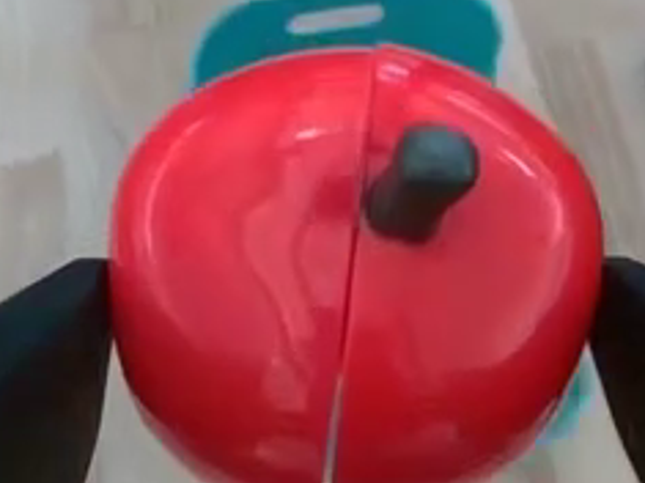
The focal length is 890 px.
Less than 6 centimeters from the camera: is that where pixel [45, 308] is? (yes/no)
No
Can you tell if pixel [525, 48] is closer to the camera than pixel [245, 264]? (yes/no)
No
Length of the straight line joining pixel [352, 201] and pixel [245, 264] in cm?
Close to 1.3 centimeters.
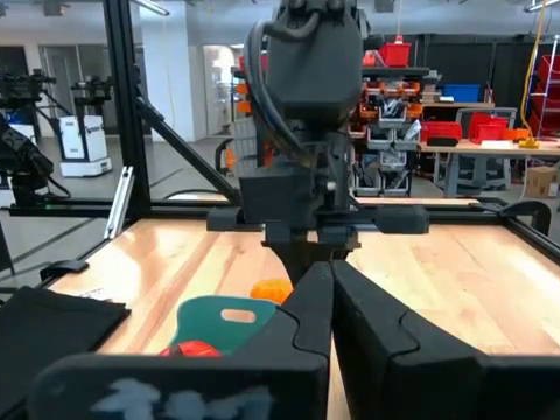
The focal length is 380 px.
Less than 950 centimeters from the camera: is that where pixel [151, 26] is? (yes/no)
Yes
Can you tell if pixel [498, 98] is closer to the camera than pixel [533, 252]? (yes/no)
No
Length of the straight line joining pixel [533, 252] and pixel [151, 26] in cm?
Close to 542.5 centimeters.
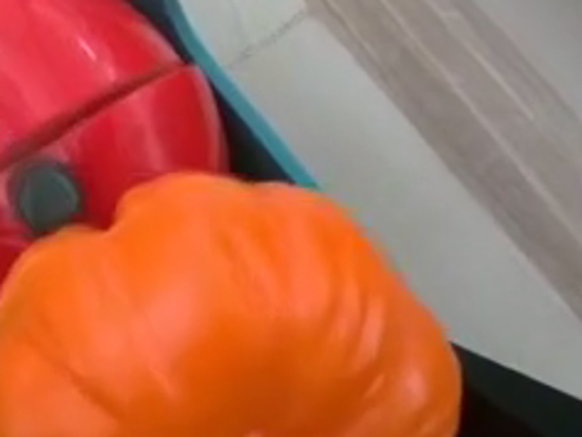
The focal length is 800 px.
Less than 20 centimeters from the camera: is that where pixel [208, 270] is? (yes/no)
Yes
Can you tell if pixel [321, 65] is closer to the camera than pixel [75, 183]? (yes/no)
No
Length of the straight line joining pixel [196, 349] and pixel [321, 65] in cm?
Close to 10.0 centimeters.
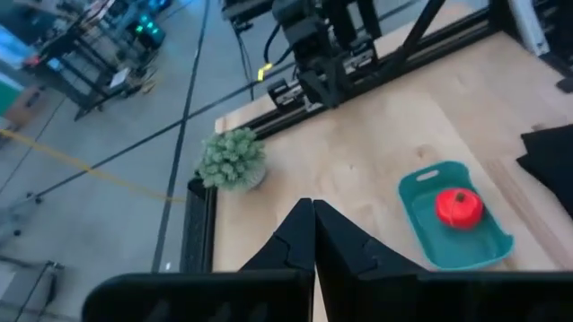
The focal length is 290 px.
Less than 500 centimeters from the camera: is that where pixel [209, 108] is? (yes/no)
Yes
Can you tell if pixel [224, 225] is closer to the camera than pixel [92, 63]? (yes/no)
Yes
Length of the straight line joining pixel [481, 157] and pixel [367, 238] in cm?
Close to 50.2 centimeters.
